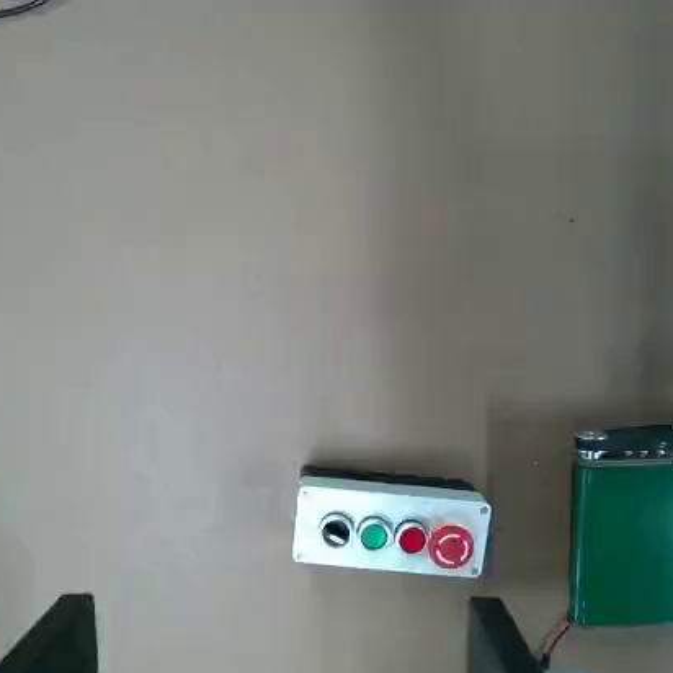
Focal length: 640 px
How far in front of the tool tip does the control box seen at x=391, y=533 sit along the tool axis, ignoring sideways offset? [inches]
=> 15.1 in or so.
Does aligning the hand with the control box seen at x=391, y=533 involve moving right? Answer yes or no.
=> Yes.
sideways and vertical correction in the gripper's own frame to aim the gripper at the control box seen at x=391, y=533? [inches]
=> Move 2.5 in right and 4.5 in down.
